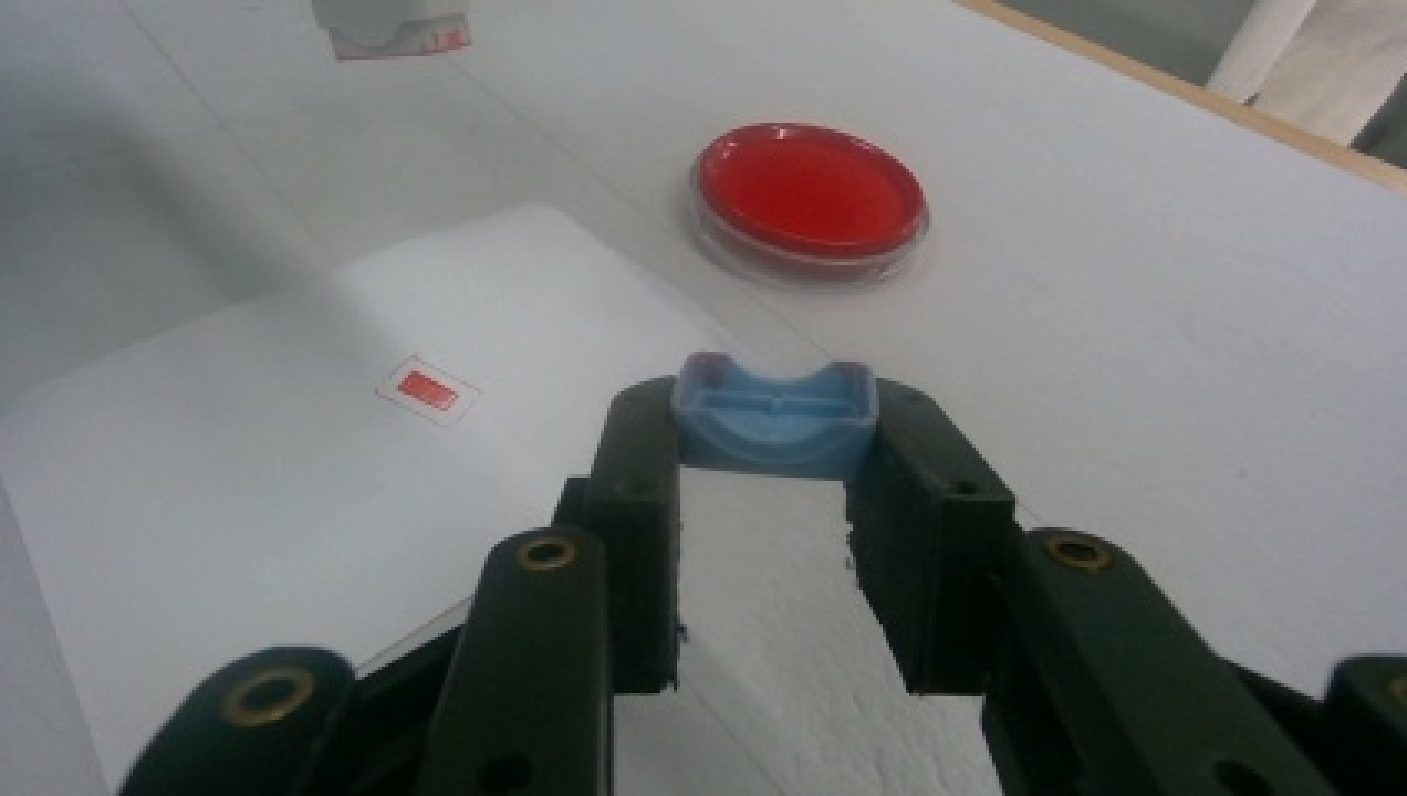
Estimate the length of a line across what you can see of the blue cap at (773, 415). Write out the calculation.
Physical size ≈ 1.1 cm
Endpoints: (769, 477), (776, 381)
Size in the image = sqrt((776 - 769)^2 + (477 - 381)^2) = 96 px
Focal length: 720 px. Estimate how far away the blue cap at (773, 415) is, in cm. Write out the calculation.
Distance = focal length * physical size / size in the image = 720 * 1.1 / 96 = 8.3 cm
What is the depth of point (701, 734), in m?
0.130
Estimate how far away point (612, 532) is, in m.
0.068
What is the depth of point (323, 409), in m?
0.169
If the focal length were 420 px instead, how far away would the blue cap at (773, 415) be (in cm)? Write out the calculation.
Distance = focal length * physical size / size in the image = 420 * 1.1 / 96 = 4.8 cm
